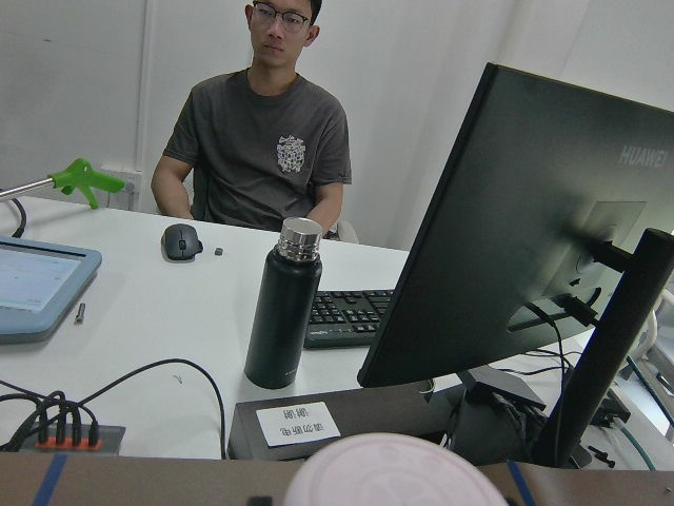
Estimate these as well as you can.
**Question:** Which is farther out, the monitor or the seated person?
A: the seated person
B: the monitor
**Answer:** A

**Question:** For my lab report, what is the width of the black bottle?
A: 5 cm
B: 7 cm
C: 2 cm
D: 3 cm
**Answer:** B

**Question:** I'm curious how long the black bottle is.
A: 11 cm
B: 23 cm
**Answer:** B

**Question:** What's the camera depth reading for the black bottle?
A: 41 cm
B: 59 cm
C: 84 cm
D: 120 cm
**Answer:** B

